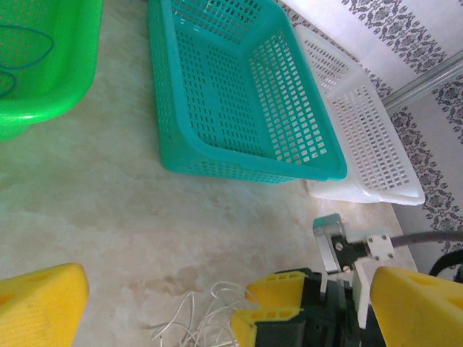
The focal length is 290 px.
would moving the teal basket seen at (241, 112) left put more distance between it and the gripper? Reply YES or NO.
NO
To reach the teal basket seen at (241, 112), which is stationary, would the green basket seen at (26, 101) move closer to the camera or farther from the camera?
farther
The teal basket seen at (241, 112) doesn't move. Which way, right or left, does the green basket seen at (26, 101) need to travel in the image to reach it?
right
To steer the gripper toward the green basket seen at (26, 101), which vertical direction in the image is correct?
up
